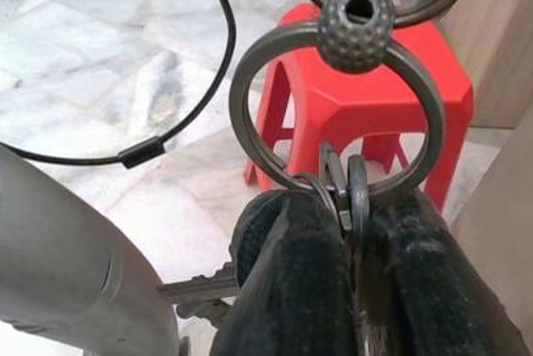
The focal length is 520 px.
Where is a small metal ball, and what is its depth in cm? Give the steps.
Position in the image: (355, 28)
Edge pixels: (318, 19), (390, 34)
Size in the image = sqrt((390 - 318)^2 + (34 - 19)^2) = 74 px
True size: about 1.0 cm
Depth = focal length * true size / size in the image = 520 * 1.0 / 74 = 7.0 cm
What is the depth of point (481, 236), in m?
0.354
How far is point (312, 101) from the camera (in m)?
0.703
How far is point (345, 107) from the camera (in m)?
0.694
